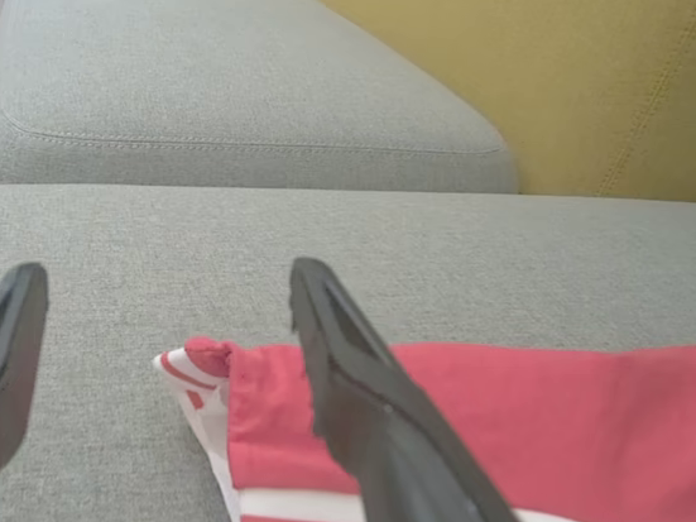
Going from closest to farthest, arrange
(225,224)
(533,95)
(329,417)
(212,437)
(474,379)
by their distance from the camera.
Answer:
(329,417), (212,437), (474,379), (225,224), (533,95)

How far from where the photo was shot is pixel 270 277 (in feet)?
1.007

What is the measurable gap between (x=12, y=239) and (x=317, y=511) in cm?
20.8

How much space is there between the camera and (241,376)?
0.603ft

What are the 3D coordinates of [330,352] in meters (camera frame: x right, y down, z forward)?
(-0.003, 0.012, 0.086)

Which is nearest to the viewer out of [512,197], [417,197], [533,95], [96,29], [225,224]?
[225,224]

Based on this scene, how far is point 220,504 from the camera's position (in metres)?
0.197

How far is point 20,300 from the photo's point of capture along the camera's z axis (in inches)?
3.26

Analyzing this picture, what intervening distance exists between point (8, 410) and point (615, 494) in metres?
0.199

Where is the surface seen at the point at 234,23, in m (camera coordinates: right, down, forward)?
(-0.136, -0.296, 0.750)

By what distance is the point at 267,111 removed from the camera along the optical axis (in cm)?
58.5

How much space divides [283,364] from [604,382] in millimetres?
116

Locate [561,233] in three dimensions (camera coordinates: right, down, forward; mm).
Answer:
(129, -18, 440)

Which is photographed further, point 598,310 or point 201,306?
point 598,310

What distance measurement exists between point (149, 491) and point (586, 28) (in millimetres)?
656

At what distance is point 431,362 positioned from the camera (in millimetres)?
230

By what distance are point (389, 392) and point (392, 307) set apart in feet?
0.759

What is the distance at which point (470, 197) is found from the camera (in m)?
0.487

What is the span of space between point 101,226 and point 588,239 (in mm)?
302

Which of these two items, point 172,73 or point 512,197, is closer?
point 512,197

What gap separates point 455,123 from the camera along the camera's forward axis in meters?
0.690

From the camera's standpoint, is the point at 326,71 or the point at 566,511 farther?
the point at 326,71

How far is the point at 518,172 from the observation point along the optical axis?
0.773 meters
